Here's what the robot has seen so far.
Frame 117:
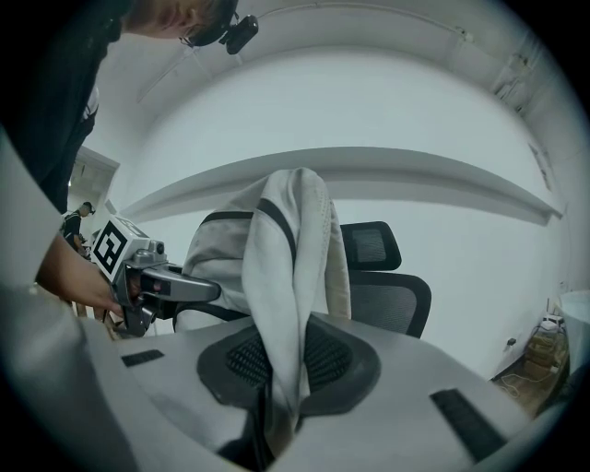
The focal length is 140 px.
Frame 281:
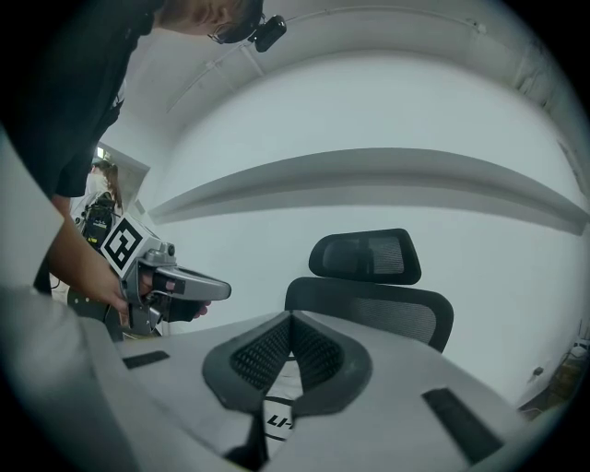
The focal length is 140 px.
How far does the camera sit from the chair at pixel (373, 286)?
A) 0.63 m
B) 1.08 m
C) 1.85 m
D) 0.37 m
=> D
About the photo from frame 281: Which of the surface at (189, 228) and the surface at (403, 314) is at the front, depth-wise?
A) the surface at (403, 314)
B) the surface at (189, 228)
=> A
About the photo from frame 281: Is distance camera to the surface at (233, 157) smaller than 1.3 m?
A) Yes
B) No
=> A
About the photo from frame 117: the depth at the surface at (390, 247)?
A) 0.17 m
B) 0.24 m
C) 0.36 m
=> C
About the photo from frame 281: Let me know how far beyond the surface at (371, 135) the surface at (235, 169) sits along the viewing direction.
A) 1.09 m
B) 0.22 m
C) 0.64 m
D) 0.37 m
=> B
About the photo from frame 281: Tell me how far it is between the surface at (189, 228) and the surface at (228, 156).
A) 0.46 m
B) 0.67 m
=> B
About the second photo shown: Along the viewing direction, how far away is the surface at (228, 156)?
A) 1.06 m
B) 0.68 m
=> B
